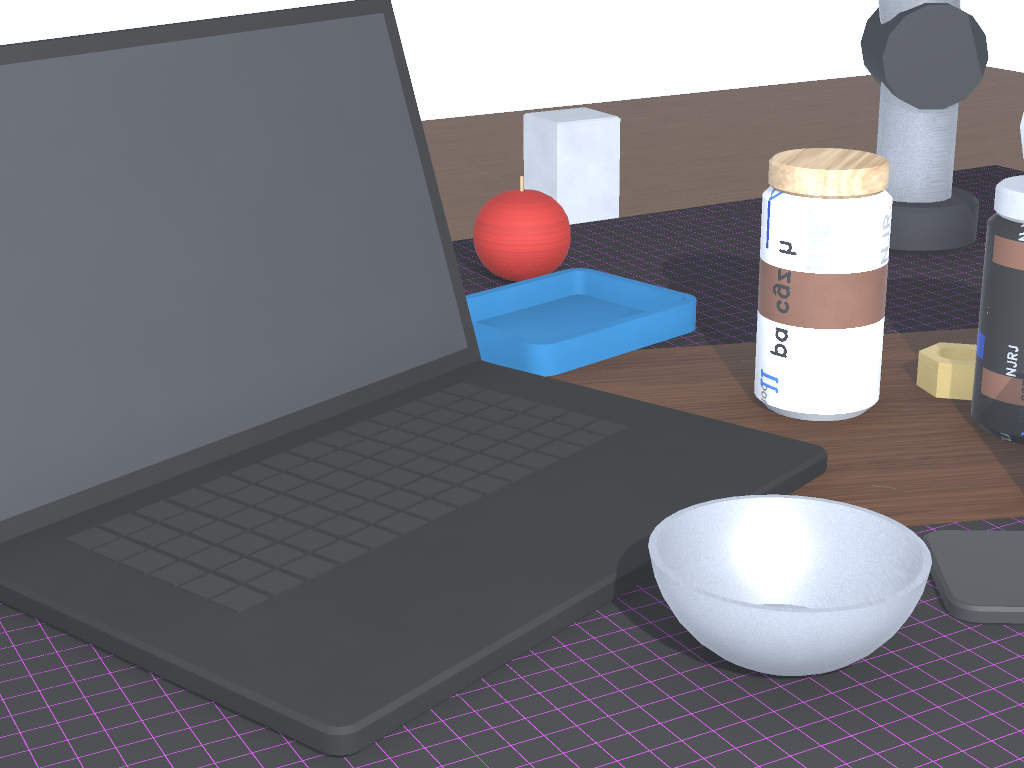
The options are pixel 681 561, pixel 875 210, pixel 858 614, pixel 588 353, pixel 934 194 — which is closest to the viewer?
pixel 858 614

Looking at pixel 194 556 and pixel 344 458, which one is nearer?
pixel 194 556

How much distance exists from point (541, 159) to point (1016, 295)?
2.322 meters

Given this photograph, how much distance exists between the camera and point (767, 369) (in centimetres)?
89.0

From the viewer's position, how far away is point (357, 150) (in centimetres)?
89.6

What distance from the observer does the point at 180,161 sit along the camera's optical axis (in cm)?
80.8

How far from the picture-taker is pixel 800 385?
2.879 ft

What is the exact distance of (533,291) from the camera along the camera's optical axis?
108.3 cm

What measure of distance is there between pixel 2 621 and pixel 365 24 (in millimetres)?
395

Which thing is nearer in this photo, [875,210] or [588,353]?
[875,210]

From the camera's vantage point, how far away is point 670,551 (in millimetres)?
660

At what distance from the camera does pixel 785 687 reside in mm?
620

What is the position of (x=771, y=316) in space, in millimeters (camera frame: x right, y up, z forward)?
(137, 36, 879)

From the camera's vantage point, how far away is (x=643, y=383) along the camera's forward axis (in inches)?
37.30

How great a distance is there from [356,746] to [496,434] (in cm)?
28.3

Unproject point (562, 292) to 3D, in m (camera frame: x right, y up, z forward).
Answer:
(0.033, 0.061, 1.103)

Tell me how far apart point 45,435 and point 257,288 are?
0.144 meters

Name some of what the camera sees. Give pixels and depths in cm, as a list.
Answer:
- nut [947,370]: 91.4 cm
- bowl [788,573]: 68.1 cm
